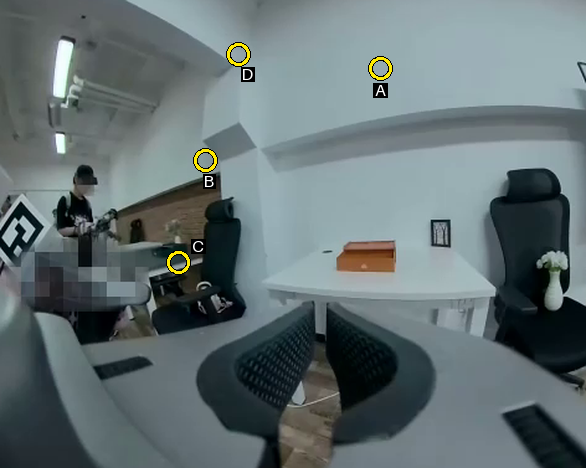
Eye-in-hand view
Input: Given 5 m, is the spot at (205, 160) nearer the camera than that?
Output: Yep.
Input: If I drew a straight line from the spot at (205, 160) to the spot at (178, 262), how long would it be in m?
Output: 1.05 m.
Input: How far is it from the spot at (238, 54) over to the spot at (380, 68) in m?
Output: 1.23 m.
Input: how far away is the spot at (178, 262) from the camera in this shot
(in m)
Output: 1.58 m.
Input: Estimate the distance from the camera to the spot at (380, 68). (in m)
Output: 0.83 m.
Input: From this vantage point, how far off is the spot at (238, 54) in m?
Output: 1.18 m.
